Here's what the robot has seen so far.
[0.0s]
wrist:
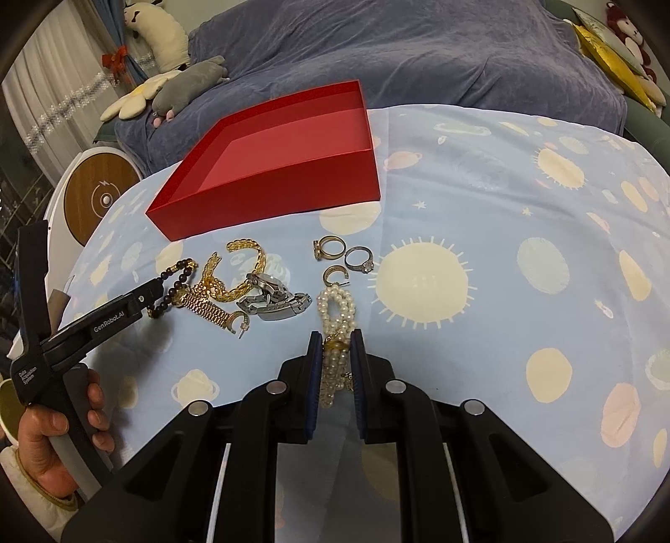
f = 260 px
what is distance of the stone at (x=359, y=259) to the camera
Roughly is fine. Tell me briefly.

Depth: 179 millimetres.

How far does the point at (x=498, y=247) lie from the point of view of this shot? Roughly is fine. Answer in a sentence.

The point at (x=498, y=247) sits about 156 millimetres away.

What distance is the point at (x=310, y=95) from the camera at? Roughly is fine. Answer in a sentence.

It's about 326 millimetres away.

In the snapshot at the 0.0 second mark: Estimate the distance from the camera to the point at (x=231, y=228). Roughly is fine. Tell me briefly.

Around 236 millimetres.

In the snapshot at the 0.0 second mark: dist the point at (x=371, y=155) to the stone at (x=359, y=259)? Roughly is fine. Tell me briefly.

About 78 millimetres, straight-line.

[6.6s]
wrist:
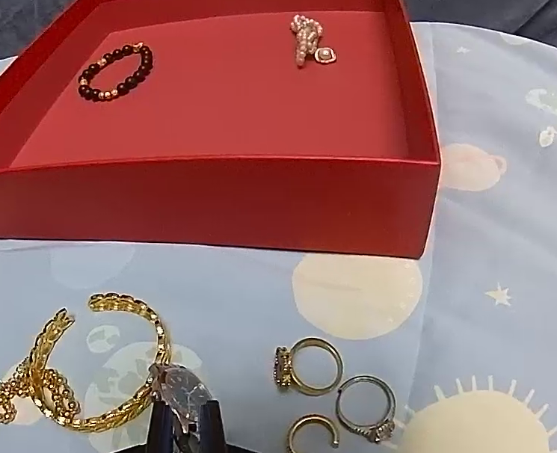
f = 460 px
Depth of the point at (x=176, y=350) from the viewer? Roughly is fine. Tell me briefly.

Estimated at 163 millimetres.

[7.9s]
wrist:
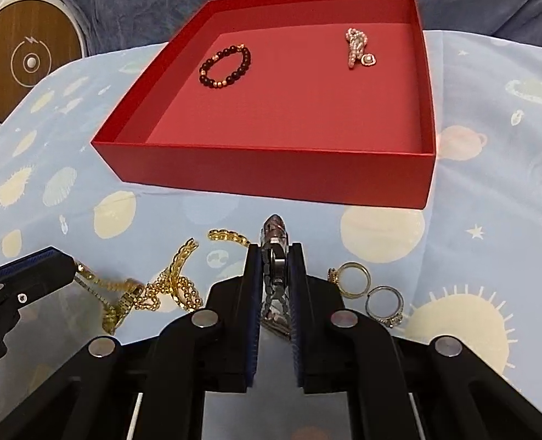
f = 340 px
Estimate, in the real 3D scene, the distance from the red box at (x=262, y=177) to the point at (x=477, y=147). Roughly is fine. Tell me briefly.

149 millimetres or so.

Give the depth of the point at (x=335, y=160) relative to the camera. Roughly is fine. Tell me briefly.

173 millimetres, roughly.

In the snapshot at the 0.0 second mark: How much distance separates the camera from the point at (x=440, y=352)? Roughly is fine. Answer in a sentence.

The point at (x=440, y=352) sits about 130 millimetres away.

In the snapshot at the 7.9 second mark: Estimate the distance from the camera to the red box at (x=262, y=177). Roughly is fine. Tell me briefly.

About 204 millimetres.

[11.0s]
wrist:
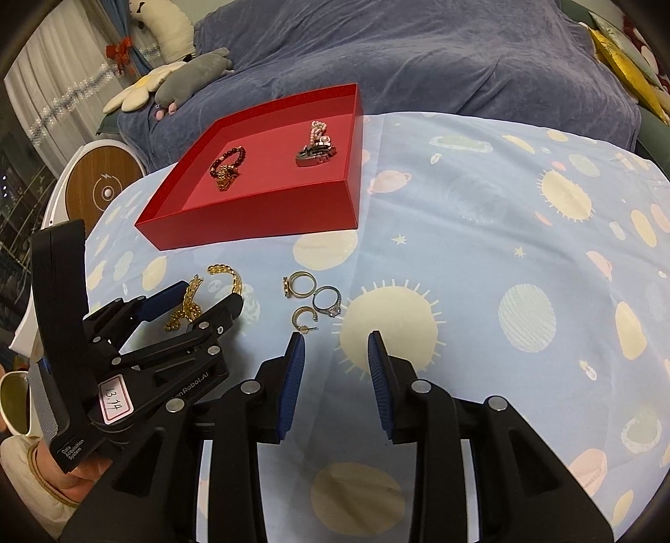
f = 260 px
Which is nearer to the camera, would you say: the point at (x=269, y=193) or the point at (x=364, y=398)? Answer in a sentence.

The point at (x=364, y=398) is closer.

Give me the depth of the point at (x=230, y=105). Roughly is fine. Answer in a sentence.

The camera is 716 millimetres from the point at (x=230, y=105).

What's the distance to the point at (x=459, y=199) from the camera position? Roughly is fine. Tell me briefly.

About 191 millimetres.

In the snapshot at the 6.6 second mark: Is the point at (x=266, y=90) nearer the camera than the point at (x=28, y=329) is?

no

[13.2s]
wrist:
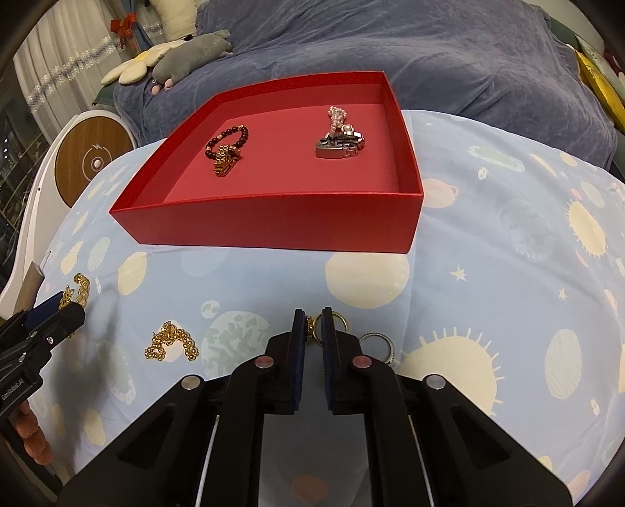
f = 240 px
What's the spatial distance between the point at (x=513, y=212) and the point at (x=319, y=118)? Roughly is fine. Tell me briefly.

About 232 millimetres apart.

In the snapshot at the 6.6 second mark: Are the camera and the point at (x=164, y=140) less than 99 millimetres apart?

no

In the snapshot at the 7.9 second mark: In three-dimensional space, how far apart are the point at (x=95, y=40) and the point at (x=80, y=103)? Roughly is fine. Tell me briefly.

roughly 872 millimetres

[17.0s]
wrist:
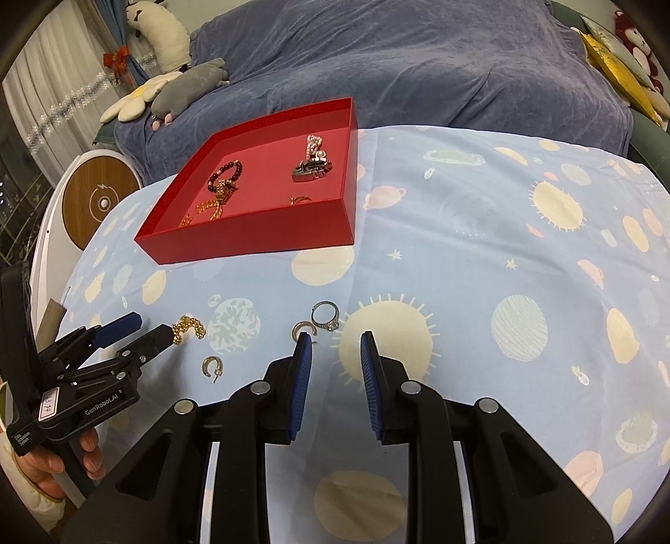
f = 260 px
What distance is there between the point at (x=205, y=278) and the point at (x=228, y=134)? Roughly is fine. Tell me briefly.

Just about 270 millimetres.

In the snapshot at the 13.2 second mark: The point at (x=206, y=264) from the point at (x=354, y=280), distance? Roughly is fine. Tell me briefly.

About 104 millimetres apart.

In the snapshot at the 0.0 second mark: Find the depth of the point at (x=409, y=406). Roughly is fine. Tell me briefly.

65 millimetres.

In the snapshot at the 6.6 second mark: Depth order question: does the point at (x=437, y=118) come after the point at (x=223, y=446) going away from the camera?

yes

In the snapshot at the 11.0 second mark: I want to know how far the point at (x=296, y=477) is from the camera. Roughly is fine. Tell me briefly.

About 112 millimetres.

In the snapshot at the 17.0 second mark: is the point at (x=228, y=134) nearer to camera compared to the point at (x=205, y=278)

no

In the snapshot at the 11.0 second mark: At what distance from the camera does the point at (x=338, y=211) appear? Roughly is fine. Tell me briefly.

Estimated at 186 millimetres.

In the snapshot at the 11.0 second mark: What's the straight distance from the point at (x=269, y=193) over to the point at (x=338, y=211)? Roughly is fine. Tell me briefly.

Best guess: 52 millimetres.

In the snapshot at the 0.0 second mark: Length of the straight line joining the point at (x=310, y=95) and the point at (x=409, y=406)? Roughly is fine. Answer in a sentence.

It's about 410 millimetres.

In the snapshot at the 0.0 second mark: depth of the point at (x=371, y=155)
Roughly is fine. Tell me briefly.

Looks like 174 millimetres.

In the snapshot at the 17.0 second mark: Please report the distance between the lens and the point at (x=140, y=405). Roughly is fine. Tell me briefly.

160 millimetres, roughly.

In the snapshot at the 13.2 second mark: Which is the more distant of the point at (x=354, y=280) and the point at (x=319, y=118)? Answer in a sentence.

The point at (x=319, y=118) is deeper.

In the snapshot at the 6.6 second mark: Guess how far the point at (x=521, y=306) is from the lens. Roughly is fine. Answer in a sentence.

It's about 160 millimetres away.

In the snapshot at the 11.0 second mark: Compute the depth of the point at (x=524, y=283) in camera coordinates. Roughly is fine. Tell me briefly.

Approximately 142 millimetres.

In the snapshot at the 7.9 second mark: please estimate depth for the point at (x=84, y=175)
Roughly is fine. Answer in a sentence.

That's 291 millimetres.

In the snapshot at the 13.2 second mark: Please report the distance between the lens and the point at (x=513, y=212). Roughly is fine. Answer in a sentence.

It's roughly 138 millimetres from the lens.

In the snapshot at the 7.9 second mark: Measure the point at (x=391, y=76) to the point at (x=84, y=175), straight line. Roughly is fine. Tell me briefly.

Roughly 299 millimetres.

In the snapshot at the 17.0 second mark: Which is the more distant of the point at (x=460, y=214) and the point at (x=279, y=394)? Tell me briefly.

Farther: the point at (x=460, y=214)

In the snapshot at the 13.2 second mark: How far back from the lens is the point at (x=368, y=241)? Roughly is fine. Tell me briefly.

Approximately 137 millimetres.

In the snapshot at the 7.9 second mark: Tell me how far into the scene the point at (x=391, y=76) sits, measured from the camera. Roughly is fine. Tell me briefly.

Depth: 257 millimetres.

